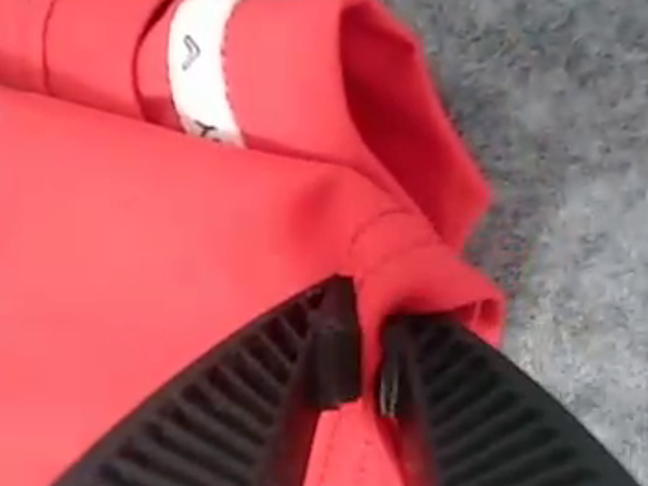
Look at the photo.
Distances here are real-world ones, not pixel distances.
Distance (the spot at column 295, row 131, the spot at column 278, row 175): 0.7 cm
the spot at column 639, row 275 → the spot at column 529, row 398 length: 6.1 cm
est. distance the spot at column 299, row 418 to the spot at column 240, row 126: 4.3 cm
the spot at column 639, row 275 range from camera: 15.2 cm
camera range gap the spot at column 529, row 271 over the spot at column 295, row 131: 3.5 cm
the spot at column 299, row 418 camera distance: 11.0 cm
distance camera to the spot at column 240, row 126: 12.3 cm
